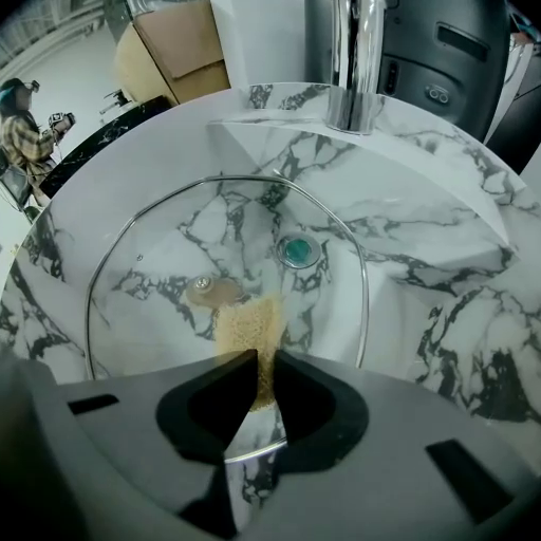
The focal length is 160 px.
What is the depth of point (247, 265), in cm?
20.5
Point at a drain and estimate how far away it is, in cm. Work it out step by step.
Pixel: (299, 250)
Edge pixels: (277, 251), (320, 251)
Apparent size = 320 - 277 = 43 px
Physical size ~ 5.8 cm
Distance from the camera = focal length * physical size / apparent size = 160 * 5.8 / 43 = 21.6 cm
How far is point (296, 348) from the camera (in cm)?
15.3
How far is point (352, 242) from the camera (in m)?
0.185
